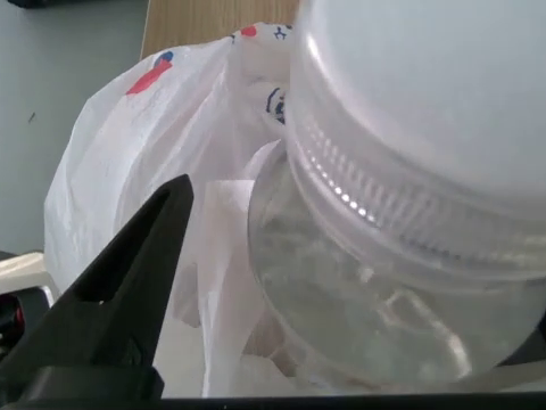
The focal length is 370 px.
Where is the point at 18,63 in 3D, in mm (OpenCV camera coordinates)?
(-781, -438, 1215)

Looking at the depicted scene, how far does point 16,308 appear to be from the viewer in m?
0.688

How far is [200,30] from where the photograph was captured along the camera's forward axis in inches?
11.88

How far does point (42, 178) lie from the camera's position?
1023 mm

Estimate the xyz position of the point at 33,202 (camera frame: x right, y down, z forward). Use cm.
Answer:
(-60.1, -0.7, 99.2)

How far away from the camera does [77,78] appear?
3.837 ft

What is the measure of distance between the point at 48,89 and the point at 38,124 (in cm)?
13.2

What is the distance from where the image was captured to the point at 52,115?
3.639ft

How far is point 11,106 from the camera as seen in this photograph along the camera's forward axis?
1.134 metres

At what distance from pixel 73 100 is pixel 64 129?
0.102 m

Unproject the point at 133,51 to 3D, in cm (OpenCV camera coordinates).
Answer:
(-43.6, -48.5, 121.3)

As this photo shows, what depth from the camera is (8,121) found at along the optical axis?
111.1 cm

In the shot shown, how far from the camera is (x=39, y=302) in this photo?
66.8 cm

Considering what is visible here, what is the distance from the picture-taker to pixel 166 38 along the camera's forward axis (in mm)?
300
